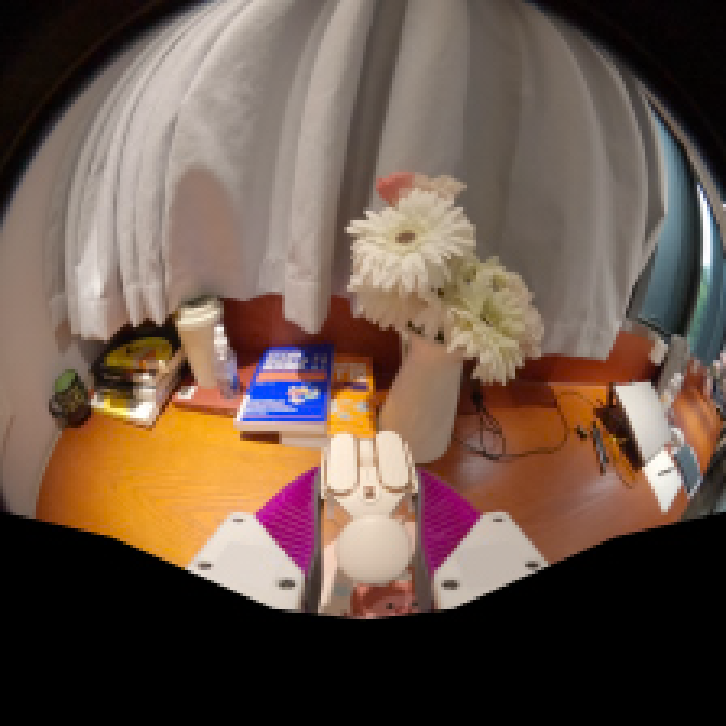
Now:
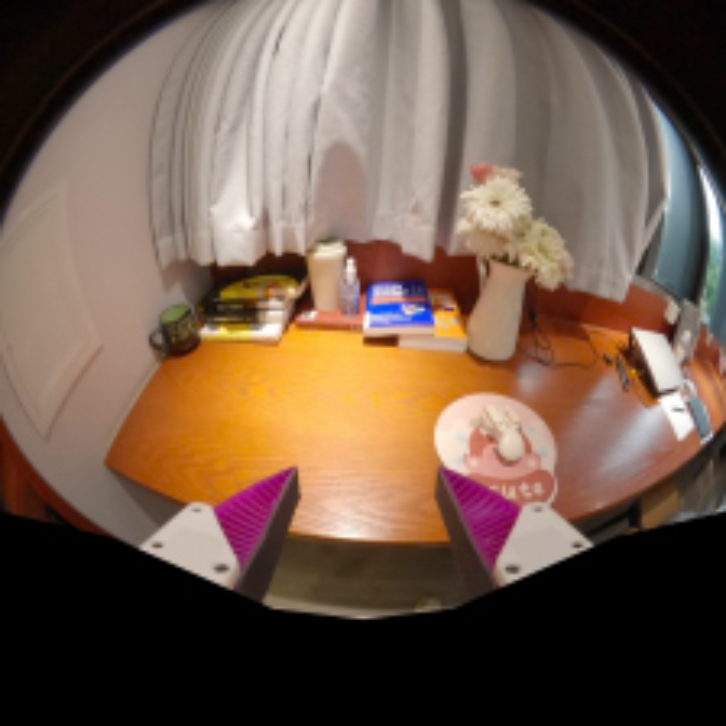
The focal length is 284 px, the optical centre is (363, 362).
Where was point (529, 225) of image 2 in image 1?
[471, 271]
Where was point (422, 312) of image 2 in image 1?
[315, 399]
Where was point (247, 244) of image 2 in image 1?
[99, 315]
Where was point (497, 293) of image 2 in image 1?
[418, 377]
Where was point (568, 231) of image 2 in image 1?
[539, 274]
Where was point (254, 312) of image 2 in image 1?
[131, 387]
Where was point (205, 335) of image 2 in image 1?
[94, 406]
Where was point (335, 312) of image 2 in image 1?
[214, 391]
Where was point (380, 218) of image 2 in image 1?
[271, 265]
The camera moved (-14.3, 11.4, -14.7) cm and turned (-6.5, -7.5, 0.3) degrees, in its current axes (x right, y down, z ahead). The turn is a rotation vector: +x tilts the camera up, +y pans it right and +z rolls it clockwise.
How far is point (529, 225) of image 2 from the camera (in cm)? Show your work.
In image 1: (471, 271)
Lens distortion: too large to triangulate
Depth by eye ≈ 37.7 cm
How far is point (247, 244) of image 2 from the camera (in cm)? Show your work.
In image 1: (99, 315)
Lens distortion: too large to triangulate
Depth by eye ≈ 45.3 cm
